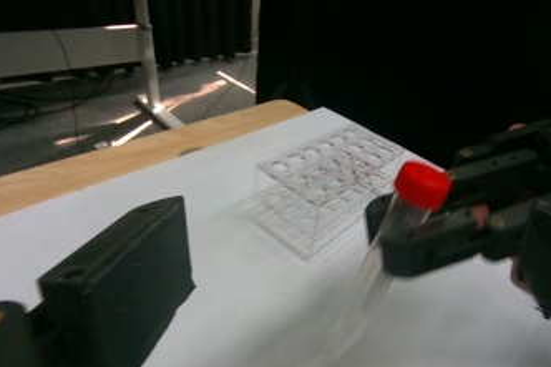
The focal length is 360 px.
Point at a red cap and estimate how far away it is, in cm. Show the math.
Position in the image: (422, 183)
Endpoints: (398, 173), (445, 197)
Size in pixels = sqrt((445 - 398)^2 + (197 - 173)^2) = 53 px
True size: about 2.1 cm
Distance = focal length * true size / size in pixels = 360 * 2.1 / 53 = 14.3 cm
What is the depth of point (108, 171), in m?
0.44
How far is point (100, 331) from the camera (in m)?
0.06
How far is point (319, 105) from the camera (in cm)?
151.9
